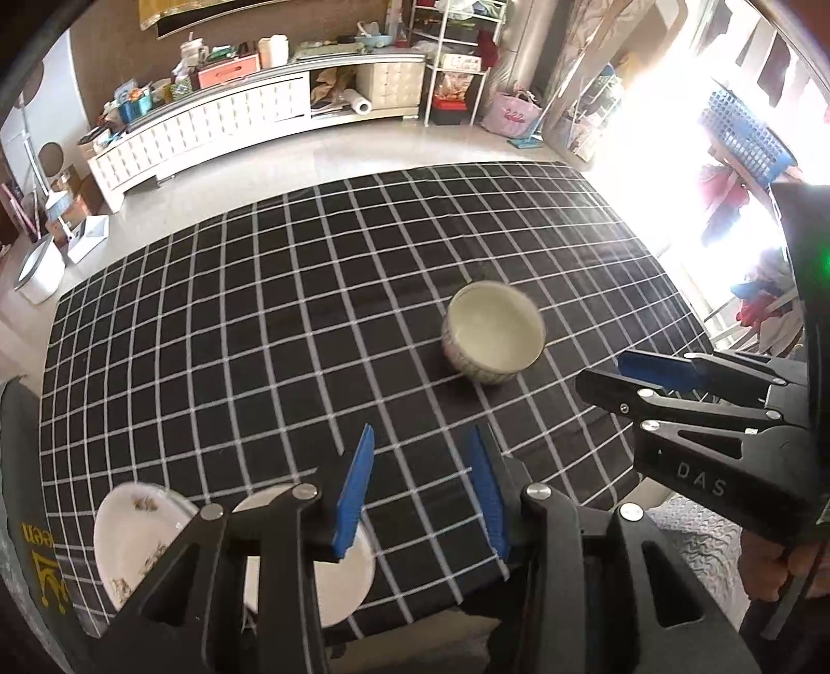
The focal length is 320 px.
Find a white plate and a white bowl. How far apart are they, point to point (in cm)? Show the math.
White plate: pixel (335, 588), depth ~ 20.3 cm
White bowl: pixel (494, 326), depth ~ 30.2 cm
Offset across the image ~ 26.4 cm
Depth offset = 30.2 - 20.3 = 9.9 cm
Straight-line distance = sqrt(offset across the image**2 + depth offset**2) = sqrt(26.4**2 + 9.9**2) = 28.2 cm
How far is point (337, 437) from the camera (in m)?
0.282
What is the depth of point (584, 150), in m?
1.663
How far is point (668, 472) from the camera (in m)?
0.075
